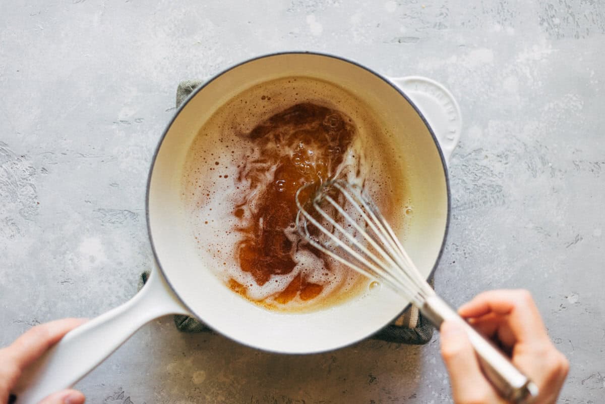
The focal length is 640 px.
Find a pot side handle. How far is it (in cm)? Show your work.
Location: (435, 109)
Edge pixels: (412, 76), (457, 143)
Span in the image = sqrt((457 - 412)**2 + (143 - 76)**2) = 81 px
Physical span ~ 5.2 cm
Depth = focal length * physical span / span in the image = 640 * 5.2 / 81 = 41.1 cm
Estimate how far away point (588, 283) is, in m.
0.448
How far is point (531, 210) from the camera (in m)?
0.447
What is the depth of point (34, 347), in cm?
34.1
